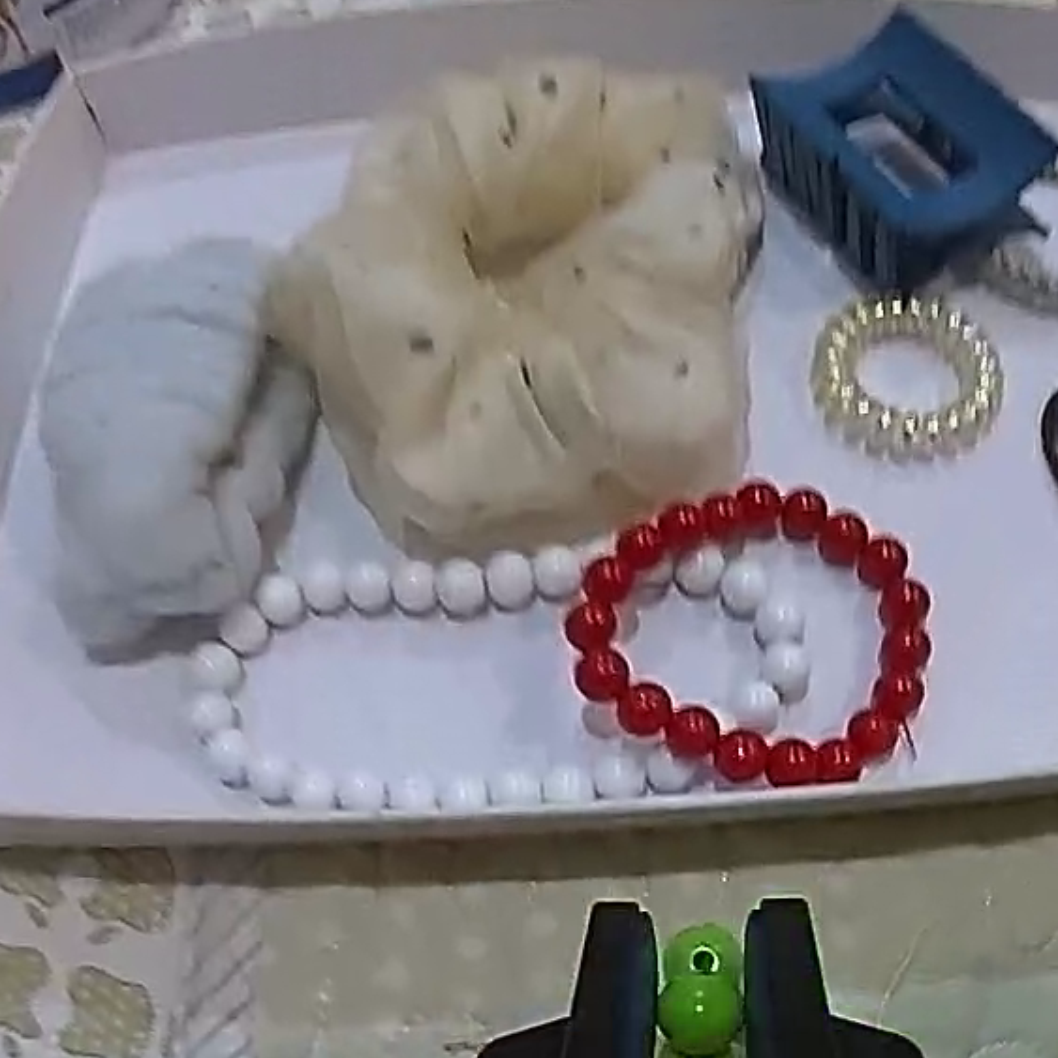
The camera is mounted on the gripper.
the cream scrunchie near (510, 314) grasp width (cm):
9.3
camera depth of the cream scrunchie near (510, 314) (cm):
21.3
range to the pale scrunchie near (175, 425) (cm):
19.4
